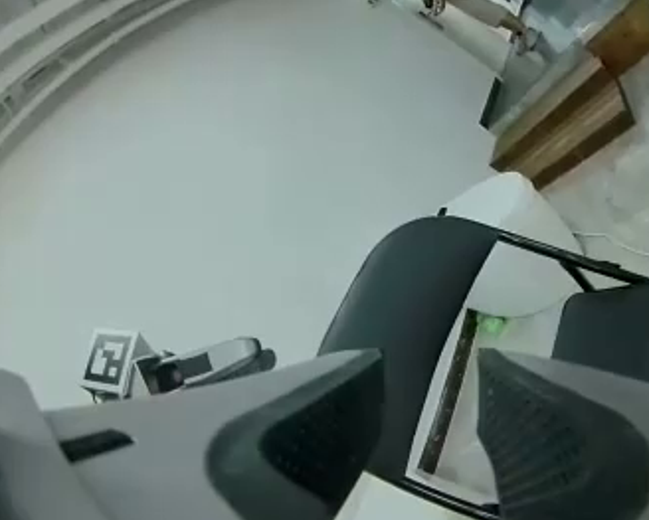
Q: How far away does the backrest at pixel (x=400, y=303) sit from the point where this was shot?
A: 49 centimetres.
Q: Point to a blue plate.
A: This image doesn't seem to have a blue plate in it.
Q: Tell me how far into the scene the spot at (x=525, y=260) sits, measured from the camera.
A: 85 centimetres.
